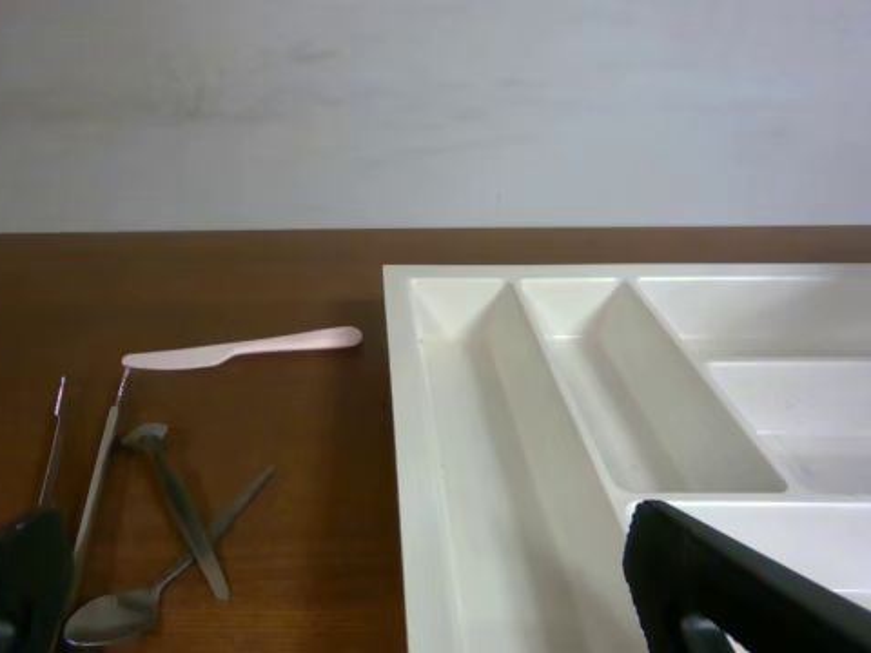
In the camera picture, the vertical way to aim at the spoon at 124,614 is down.
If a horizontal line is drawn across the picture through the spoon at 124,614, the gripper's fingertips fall above it.
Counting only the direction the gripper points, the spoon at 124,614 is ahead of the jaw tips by 11 centimetres.
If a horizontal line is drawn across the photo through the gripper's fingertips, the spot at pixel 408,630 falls below it.
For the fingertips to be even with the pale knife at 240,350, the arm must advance 31 centimetres.
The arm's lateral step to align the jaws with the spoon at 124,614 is 10 centimetres to the left.
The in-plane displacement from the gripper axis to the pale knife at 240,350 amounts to 8 centimetres to the left and 13 centimetres down.
